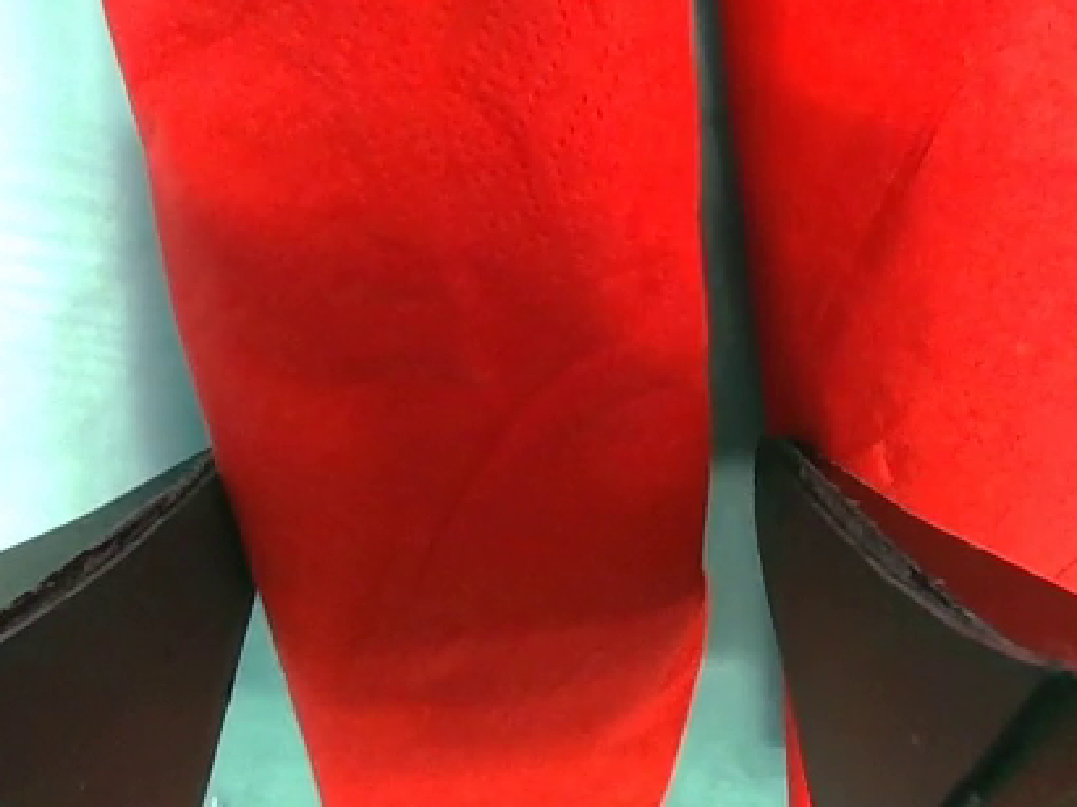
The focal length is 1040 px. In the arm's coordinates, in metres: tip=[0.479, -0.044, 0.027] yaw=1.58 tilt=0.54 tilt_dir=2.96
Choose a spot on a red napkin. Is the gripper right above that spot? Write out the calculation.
Red napkin: pixel (402, 22)
Where the gripper would land: (515, 455)
Offset right in the image ≈ -0.012 m
Offset up in the image ≈ 0.062 m
Image right, in the arm's axes = (cos(yaw), sin(yaw)) = (cos(1.58), sin(1.58)) = (-0.009, 1.000)
Image up, in the arm's axes = (-sin(yaw), cos(yaw)) = (-1.000, -0.009)
Move = offset right × image right + offset up × image up = -0.012 × (-0.009, 1.000) + 0.062 × (-1.000, -0.009) = (-0.062, -0.013) m
New position = tip + move = (0.479, -0.044) + (-0.062, -0.013) = (0.417, -0.057) m
Length of the move = √((-0.062)² + (-0.013)²) = 0.063 m
Lined up (within 0.02 m)? 0.063 ≥ 0.02, so no
